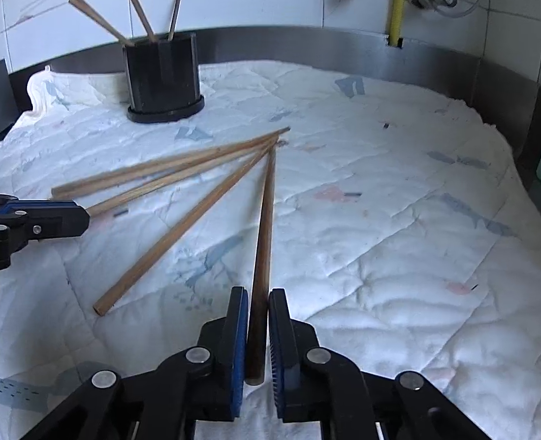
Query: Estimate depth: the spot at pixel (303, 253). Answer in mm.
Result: 180 mm
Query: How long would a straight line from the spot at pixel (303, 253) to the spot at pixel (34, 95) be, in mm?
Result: 567 mm
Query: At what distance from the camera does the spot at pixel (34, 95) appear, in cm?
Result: 40.0 cm
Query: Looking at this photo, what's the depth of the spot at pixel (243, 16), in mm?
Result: 411 mm
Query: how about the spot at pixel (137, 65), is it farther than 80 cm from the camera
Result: No
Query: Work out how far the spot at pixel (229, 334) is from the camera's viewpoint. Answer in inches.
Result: 3.4 in
